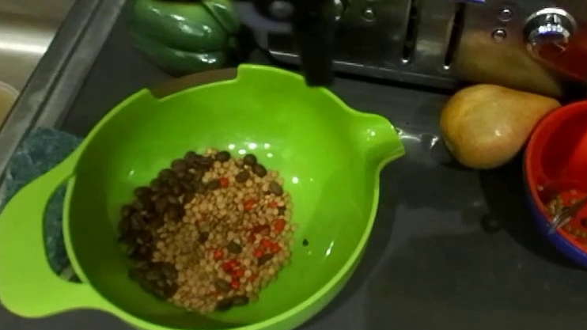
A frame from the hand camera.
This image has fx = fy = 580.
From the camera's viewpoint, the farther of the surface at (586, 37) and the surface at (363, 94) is the surface at (363, 94).
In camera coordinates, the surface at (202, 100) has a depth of 40.0 cm.
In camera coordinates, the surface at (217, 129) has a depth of 41.1 cm.
